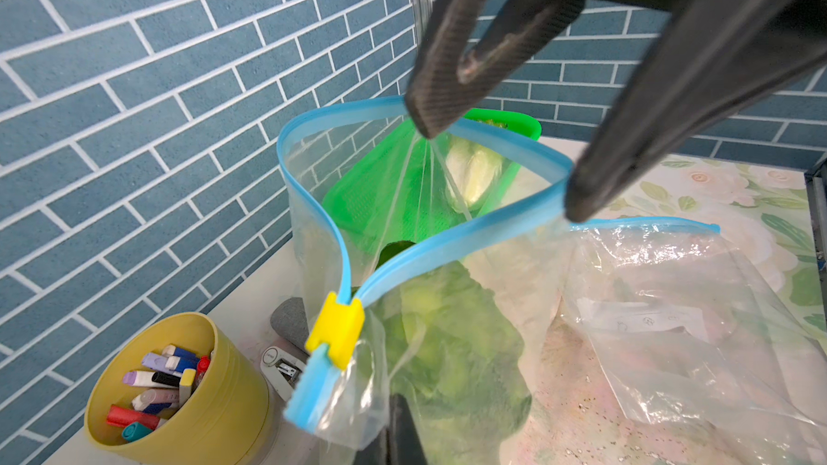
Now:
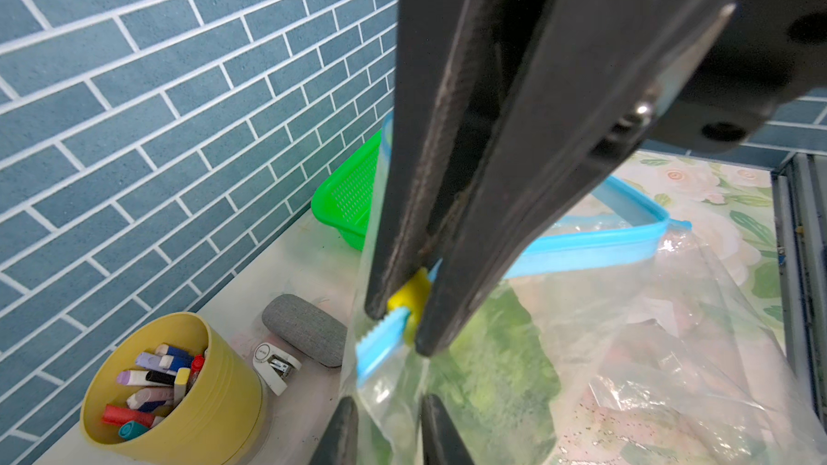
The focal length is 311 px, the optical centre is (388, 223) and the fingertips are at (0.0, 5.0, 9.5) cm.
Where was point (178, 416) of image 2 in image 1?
[181, 418]
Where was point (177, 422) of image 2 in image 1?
[180, 424]
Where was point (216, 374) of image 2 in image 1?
[221, 376]
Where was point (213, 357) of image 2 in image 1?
[219, 358]
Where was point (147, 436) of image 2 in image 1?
[150, 438]
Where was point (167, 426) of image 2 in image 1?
[169, 428]
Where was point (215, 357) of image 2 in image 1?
[220, 358]
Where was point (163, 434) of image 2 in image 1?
[166, 436]
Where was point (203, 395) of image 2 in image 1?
[208, 398]
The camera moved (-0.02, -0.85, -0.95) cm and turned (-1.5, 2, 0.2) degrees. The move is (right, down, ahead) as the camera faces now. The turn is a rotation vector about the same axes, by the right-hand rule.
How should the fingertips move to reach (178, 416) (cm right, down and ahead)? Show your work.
Match in image 1: (181, 418)
Lens distortion: small
With the camera's turn undone = (181, 418) rotated by (1.5, -2, -0.2) degrees = (169, 412)
Parallax in x = 169 - 178 = -9 px, too small to triangulate
Depth by eye ≈ 25.8 cm
Right of the camera ≈ -17.5 cm
Down from the camera ≈ 14.9 cm
Offset = (right, down, depth) - fingertips = (-17.5, 14.9, 25.8) - (0.0, 5.0, 9.5) = (-17.5, 9.9, 16.3) cm
Between the fingers? no
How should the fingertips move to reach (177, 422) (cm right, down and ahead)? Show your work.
Match in image 1: (180, 424)
Lens distortion: small
With the camera's turn undone = (180, 424) rotated by (1.5, -2, -0.2) degrees = (168, 418)
Parallax in x = 168 - 177 = -9 px, too small to triangulate
Depth by eye ≈ 26.1 cm
Right of the camera ≈ -17.8 cm
Down from the camera ≈ 15.6 cm
Offset = (right, down, depth) - fingertips = (-17.8, 15.6, 26.1) - (0.0, 5.0, 9.5) = (-17.8, 10.6, 16.6) cm
Between the fingers? no
